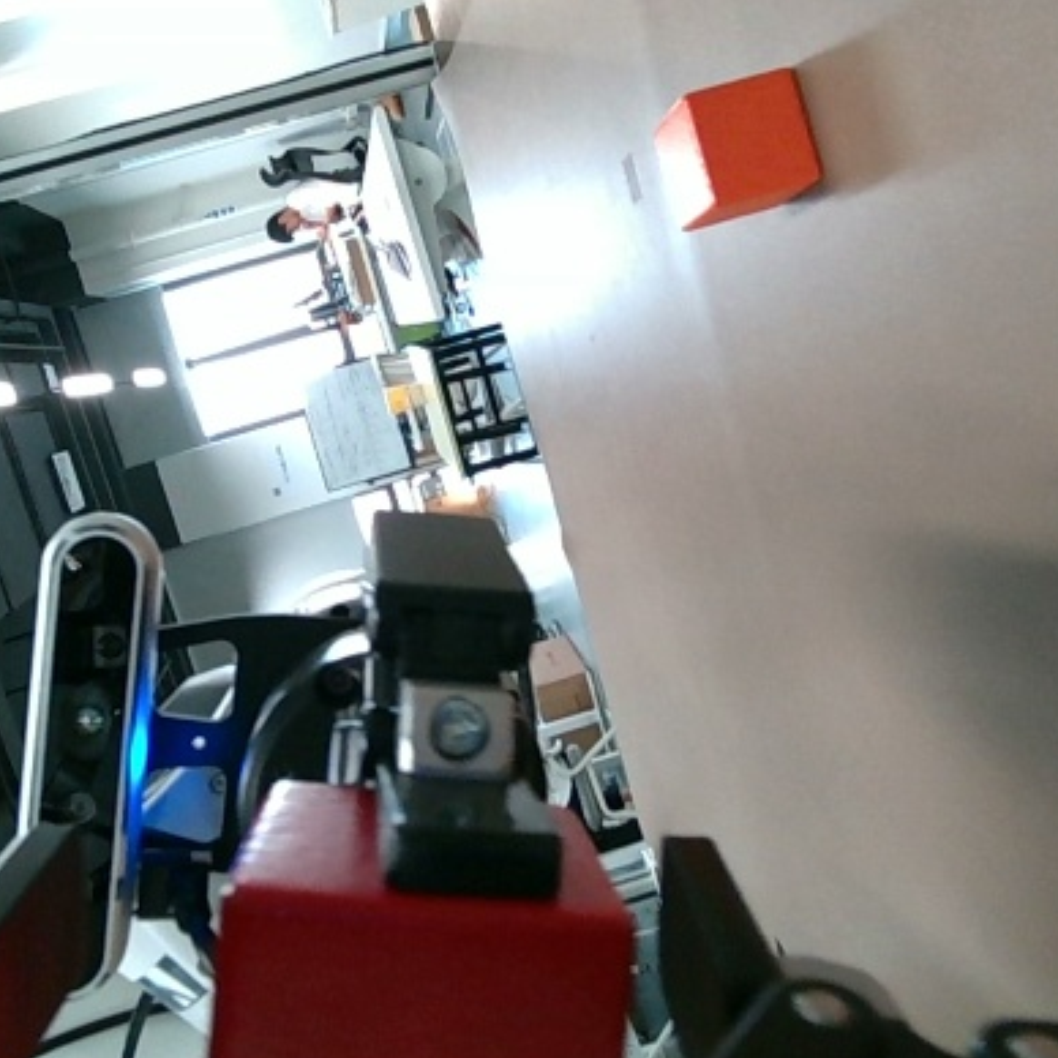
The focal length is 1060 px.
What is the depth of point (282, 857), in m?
0.10
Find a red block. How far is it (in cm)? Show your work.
Pixel: (377, 1010)
Edges: (219, 953), (629, 990)
Apparent span = sqrt((629 - 219)^2 + (990 - 953)^2) = 412 px
True span ≈ 3.7 cm
Depth = focal length * true span / apparent span = 1060 * 3.7 / 412 = 9.5 cm
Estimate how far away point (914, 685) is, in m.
0.47
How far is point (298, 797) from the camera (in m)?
0.12
